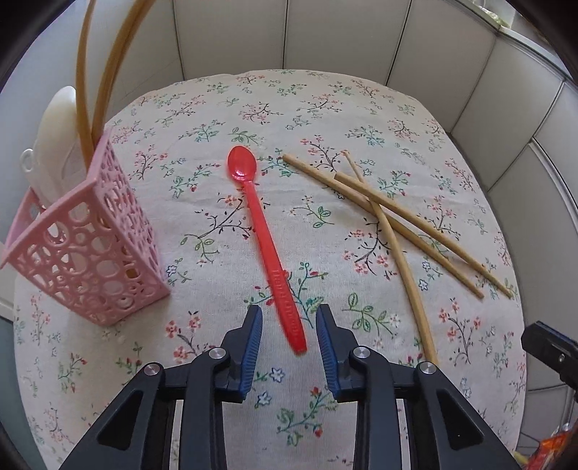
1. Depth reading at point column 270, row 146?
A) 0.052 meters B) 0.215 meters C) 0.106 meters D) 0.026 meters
B
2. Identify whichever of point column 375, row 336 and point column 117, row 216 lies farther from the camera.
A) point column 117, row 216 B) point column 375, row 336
B
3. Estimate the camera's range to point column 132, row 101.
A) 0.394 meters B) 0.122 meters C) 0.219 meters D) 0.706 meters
A
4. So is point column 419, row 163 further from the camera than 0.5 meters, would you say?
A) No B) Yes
A
